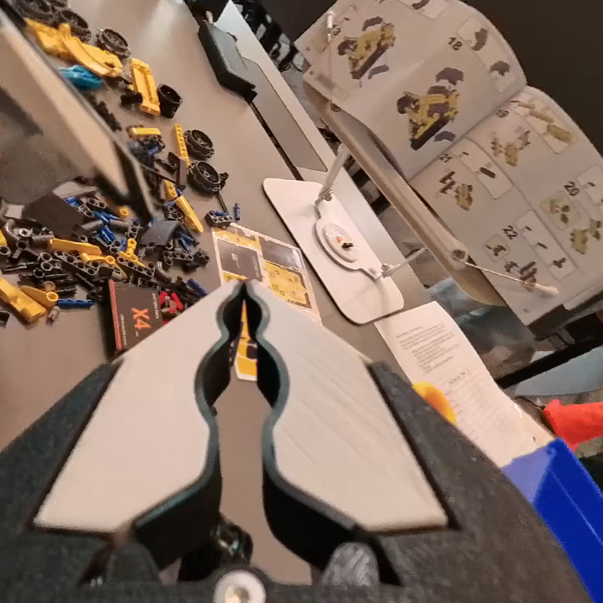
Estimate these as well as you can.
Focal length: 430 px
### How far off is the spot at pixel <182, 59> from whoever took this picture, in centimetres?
Its depth is about 60.9 cm.

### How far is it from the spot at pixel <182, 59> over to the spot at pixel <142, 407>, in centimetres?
They're about 65.3 cm apart.

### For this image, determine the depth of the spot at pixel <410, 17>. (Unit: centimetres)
Depth: 43.0 cm.

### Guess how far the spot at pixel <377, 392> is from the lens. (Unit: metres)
It's roughly 0.090 m from the lens.

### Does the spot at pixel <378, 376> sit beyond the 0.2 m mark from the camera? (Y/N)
N

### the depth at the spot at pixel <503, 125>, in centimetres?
About 42.4 cm from the camera.

